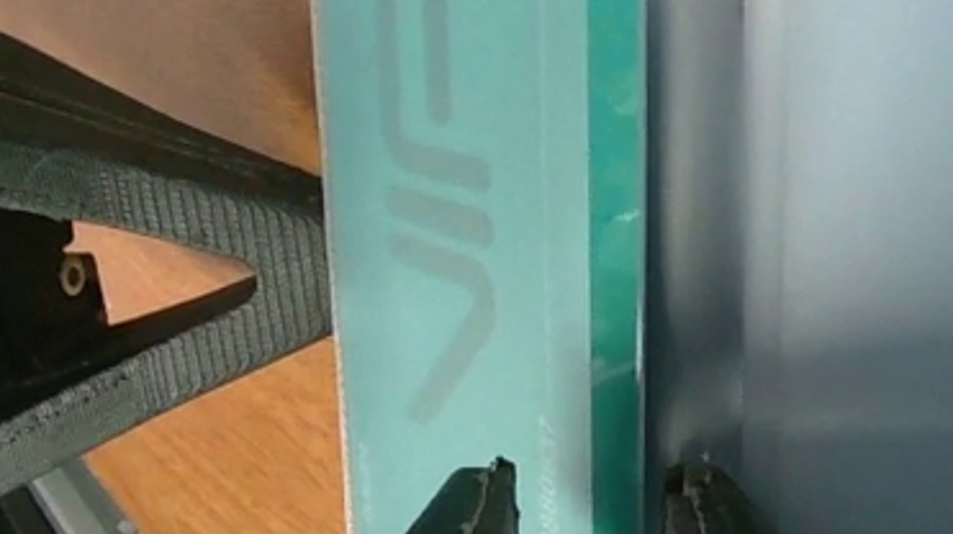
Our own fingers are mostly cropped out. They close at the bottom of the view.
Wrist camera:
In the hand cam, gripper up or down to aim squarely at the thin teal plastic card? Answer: up
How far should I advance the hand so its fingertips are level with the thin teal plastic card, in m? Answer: ~0.025 m
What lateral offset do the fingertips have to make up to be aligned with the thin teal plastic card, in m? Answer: 0.011 m to the left
